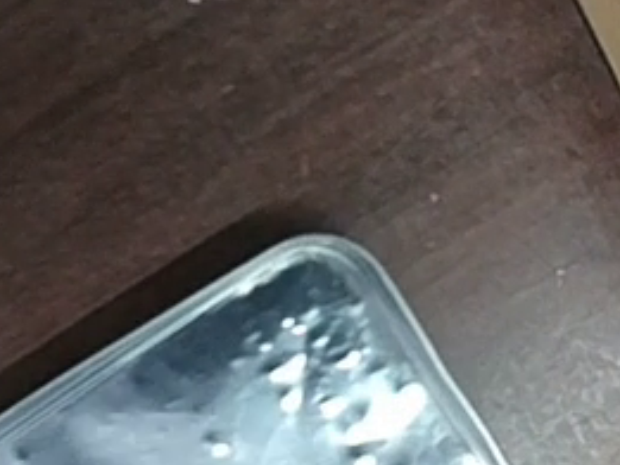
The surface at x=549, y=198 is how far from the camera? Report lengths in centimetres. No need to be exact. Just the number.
24

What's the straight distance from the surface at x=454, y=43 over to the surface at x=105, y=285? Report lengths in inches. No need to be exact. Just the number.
5

